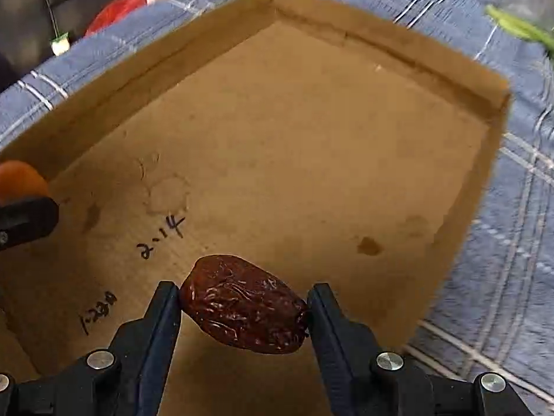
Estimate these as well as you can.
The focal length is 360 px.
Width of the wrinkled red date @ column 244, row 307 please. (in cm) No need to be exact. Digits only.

3

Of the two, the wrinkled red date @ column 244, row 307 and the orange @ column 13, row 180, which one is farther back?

orange

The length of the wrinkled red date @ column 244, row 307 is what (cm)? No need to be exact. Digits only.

4

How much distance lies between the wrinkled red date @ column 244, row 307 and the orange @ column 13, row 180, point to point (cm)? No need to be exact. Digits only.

12

